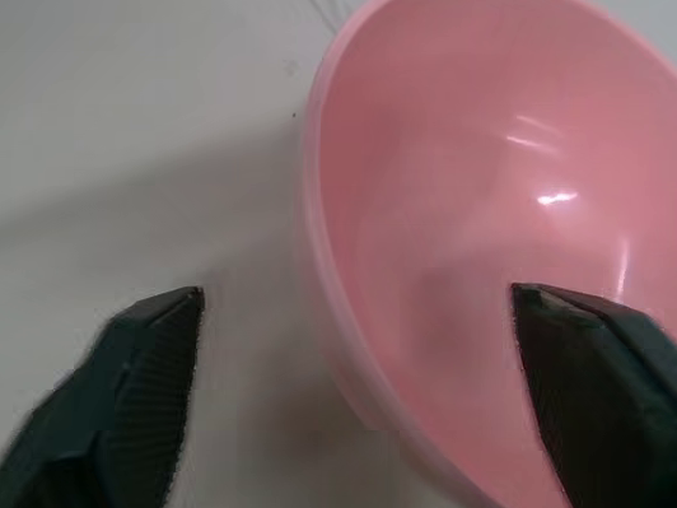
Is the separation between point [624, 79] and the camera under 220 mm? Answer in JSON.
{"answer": true}
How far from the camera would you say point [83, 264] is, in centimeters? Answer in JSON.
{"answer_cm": 12.5}
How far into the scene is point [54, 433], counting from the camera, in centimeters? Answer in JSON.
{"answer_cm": 5.9}
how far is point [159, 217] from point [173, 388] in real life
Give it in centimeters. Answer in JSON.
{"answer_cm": 6.6}
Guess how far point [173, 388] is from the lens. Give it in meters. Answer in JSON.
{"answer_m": 0.083}
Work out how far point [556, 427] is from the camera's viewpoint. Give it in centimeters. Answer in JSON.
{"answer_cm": 8.5}
